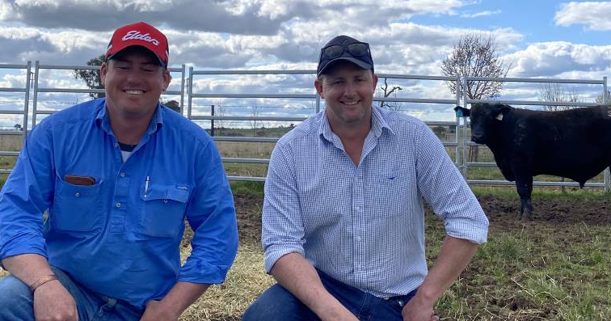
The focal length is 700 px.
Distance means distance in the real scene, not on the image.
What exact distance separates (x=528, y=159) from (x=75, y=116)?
277 inches

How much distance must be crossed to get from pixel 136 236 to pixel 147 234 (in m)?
0.04

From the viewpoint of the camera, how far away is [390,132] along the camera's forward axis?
2.74 metres

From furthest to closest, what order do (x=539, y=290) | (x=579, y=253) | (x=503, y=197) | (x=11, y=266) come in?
(x=503, y=197) → (x=579, y=253) → (x=539, y=290) → (x=11, y=266)

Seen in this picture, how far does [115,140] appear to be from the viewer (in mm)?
2516

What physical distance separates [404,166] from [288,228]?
51cm

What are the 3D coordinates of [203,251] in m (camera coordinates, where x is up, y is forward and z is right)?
(-0.32, 2.43, -0.36)

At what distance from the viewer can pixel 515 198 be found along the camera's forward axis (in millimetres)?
10204

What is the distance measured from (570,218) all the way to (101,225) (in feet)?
22.3

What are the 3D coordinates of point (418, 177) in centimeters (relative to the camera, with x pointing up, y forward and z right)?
(-7, 273, 44)

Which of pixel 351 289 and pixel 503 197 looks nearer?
pixel 351 289

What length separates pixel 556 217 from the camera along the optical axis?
8.18m

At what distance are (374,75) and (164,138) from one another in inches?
33.4

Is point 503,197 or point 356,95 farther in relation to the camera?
point 503,197

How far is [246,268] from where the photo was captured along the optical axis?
5.05m

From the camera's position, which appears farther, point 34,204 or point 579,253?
point 579,253

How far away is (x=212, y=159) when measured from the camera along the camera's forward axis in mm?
2583

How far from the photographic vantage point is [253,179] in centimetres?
1045

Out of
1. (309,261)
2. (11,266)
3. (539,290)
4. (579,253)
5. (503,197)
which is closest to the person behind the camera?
(11,266)

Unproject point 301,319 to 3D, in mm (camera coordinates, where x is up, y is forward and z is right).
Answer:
(-590, 2557, -13)

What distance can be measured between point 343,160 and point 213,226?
0.57 meters

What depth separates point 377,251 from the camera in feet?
8.60

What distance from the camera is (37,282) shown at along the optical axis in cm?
216
